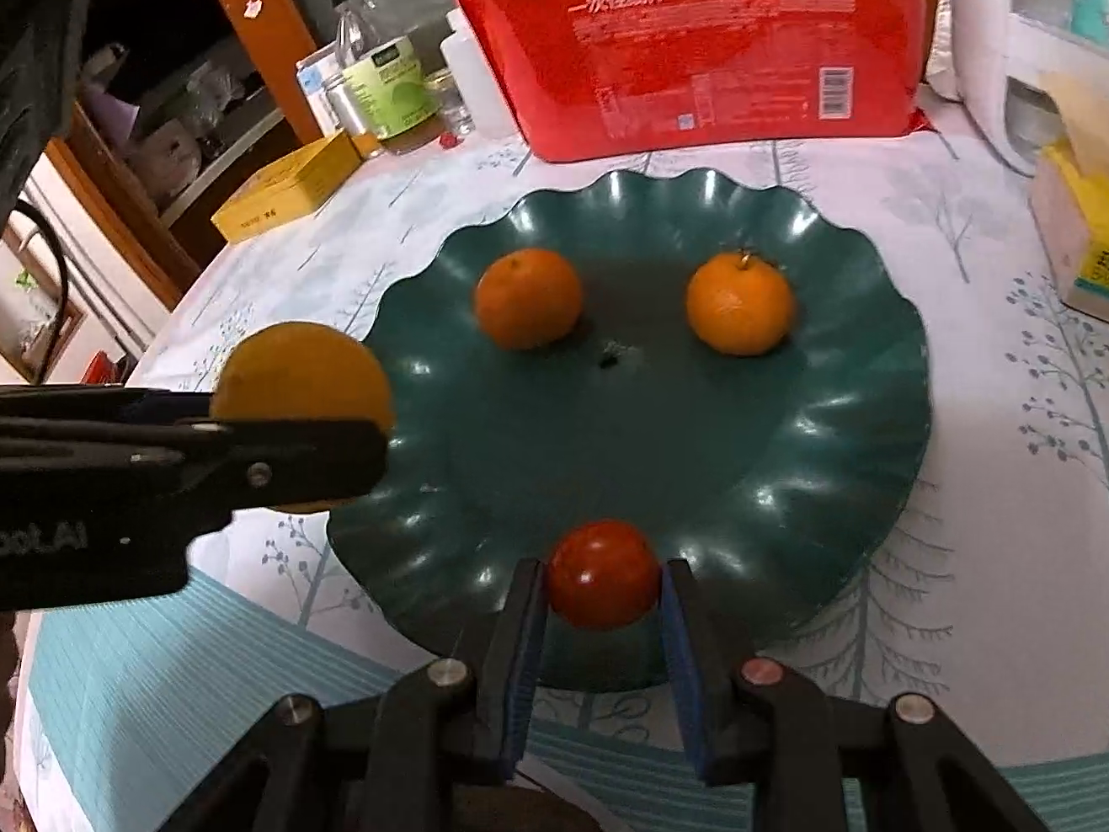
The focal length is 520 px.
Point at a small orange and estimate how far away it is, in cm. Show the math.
Position in the image: (526, 299)
Edges: (476, 319), (579, 278)
Size in the image = √((579 - 476)² + (319 - 278)²) = 111 px
Actual size ≈ 4.6 cm
Depth = focal length × actual size / size in the image = 520 × 4.6 / 111 = 21.5 cm
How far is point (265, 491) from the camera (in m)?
0.087
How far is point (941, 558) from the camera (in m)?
0.139
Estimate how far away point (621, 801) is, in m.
0.126
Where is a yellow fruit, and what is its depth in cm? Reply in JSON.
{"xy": [293, 371], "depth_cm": 10.6}
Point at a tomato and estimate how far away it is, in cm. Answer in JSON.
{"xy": [601, 568], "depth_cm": 11.3}
